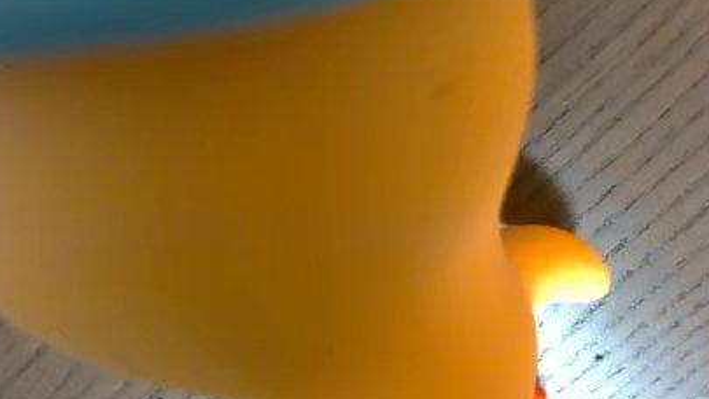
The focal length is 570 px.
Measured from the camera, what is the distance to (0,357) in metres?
0.098

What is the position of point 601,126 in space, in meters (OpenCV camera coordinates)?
(0.038, -0.011, 0.084)

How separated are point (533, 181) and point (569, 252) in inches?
0.53

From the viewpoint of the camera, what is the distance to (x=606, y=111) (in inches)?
3.28

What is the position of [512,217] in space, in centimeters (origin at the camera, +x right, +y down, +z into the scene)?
(2.5, 0.3, 9.0)

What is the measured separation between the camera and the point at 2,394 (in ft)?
0.331

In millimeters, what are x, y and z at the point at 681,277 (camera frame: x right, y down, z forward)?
(57, 14, 95)

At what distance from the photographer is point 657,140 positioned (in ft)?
0.279

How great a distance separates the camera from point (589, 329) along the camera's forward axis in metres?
0.098

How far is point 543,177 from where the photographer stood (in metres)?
0.087

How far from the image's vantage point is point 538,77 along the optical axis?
8.1 cm

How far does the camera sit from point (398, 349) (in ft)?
0.233

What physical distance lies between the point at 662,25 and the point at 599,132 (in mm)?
18

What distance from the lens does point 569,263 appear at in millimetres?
89
